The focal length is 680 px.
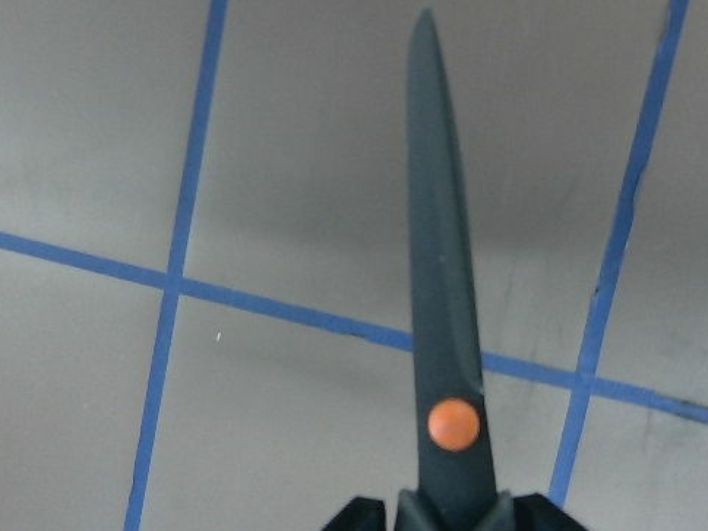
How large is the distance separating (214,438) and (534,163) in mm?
245

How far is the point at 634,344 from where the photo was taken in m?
0.36

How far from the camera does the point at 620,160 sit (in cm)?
34.9

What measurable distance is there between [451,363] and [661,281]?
25.0 cm

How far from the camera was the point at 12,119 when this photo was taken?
0.41 meters

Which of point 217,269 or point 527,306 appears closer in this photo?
point 527,306

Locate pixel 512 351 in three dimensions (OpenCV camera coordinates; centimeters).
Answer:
(8.8, 4.8, 36.9)

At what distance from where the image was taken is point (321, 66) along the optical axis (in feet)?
1.23

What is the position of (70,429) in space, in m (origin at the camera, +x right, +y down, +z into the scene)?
(-0.175, 0.101, 0.428)

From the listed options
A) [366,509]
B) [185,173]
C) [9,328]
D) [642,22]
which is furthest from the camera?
[9,328]

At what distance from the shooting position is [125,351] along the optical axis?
0.41 metres

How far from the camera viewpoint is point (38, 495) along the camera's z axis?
43.7 centimetres

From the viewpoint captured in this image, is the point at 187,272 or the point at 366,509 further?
the point at 187,272

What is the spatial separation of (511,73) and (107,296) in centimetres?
26.6

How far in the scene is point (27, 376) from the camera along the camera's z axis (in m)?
0.43

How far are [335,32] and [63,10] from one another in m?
0.16

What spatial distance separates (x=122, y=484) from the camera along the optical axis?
424mm

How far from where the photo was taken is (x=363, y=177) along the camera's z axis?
37.7 centimetres

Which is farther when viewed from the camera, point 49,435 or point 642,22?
point 49,435

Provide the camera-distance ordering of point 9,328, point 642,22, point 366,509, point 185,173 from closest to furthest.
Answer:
point 366,509, point 642,22, point 185,173, point 9,328

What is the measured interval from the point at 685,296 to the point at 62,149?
363 millimetres

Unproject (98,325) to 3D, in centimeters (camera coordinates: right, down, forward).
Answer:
(-15.3, 3.6, 41.7)

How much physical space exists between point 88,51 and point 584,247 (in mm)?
302
